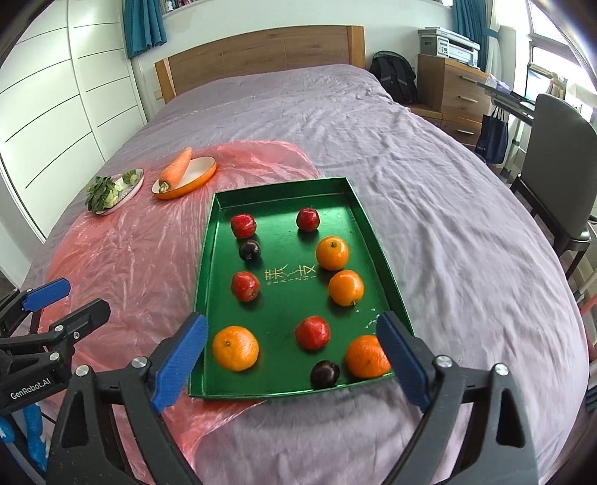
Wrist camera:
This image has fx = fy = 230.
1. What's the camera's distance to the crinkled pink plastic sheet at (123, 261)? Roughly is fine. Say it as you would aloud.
Three hundred thirty millimetres.
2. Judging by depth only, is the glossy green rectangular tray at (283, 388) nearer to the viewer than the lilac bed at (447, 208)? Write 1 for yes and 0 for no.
1
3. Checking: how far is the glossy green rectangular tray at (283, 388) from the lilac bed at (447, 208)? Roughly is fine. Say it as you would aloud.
Three hundred sixty millimetres.
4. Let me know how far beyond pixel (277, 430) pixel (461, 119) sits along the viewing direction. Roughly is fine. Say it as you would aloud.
Nine hundred thirty-one millimetres.
